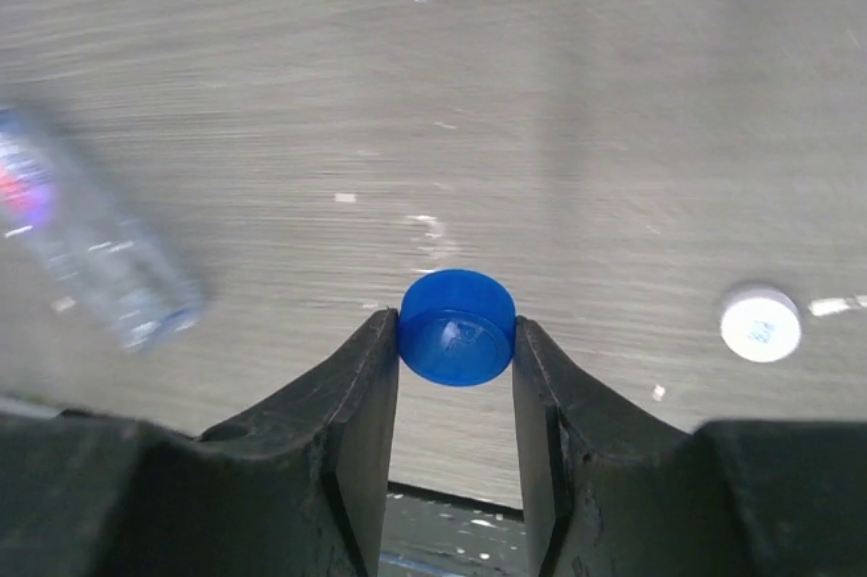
(1) Let's figure out how wide the blue cap at (457, 305) is.
Solution: Probably around 2.6 centimetres.
